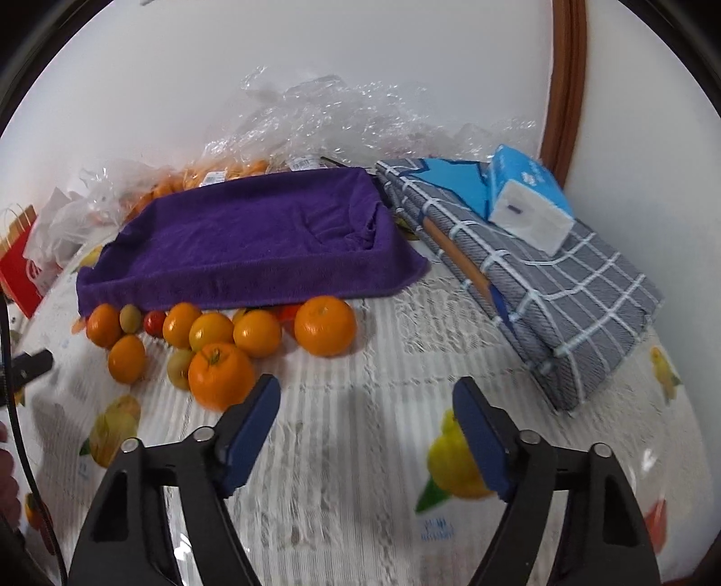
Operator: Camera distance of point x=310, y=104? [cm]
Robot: approx. 37.4 cm
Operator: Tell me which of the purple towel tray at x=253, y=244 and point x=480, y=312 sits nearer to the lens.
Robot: point x=480, y=312
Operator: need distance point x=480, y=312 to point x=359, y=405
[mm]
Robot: approx. 121 mm
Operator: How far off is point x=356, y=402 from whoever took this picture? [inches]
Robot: approx. 6.3 in
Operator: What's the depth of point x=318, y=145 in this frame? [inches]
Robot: approx. 15.1 in
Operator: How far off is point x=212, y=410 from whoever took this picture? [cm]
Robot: approx. 13.7 cm
